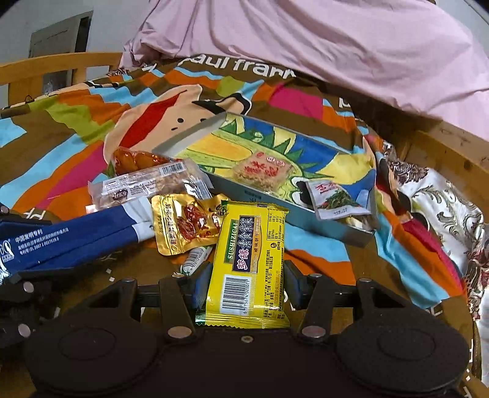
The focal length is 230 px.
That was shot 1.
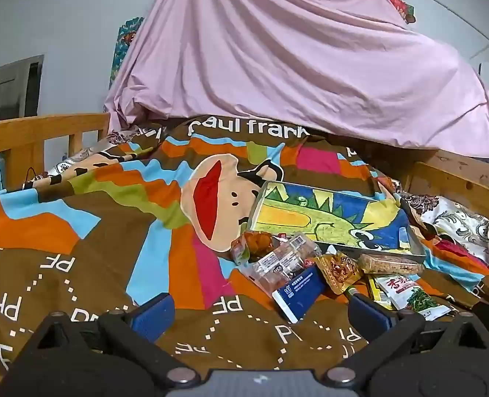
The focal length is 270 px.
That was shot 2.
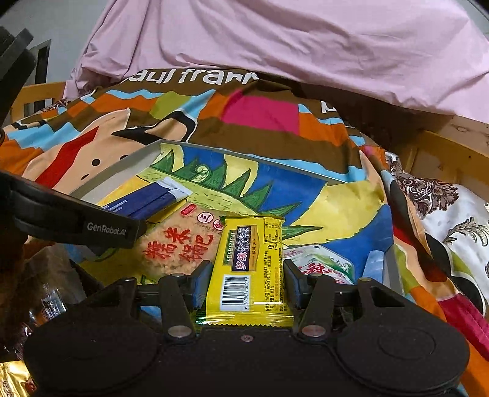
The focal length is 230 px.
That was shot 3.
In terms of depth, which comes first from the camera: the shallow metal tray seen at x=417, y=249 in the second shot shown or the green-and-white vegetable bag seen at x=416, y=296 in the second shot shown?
the green-and-white vegetable bag
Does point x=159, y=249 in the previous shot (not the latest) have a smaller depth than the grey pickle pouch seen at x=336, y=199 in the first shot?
no
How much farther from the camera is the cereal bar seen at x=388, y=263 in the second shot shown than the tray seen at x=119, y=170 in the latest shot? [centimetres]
7.8 centimetres
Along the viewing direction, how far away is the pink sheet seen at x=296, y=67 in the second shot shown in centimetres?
86.2 centimetres
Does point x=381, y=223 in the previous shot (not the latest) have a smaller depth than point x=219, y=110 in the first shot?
no
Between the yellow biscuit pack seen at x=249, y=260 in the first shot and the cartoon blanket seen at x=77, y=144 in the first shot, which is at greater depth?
the cartoon blanket
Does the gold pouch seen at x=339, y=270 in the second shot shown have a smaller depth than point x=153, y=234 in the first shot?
no
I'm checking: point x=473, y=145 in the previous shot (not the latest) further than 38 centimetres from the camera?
yes
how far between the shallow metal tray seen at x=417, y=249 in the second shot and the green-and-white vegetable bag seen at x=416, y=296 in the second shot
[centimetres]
20.2 centimetres
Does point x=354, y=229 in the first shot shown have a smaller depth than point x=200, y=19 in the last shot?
yes
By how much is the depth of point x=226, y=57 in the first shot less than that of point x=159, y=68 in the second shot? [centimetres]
29.0 centimetres
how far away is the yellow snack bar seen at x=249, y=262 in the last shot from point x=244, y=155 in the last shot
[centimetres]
21.5 centimetres
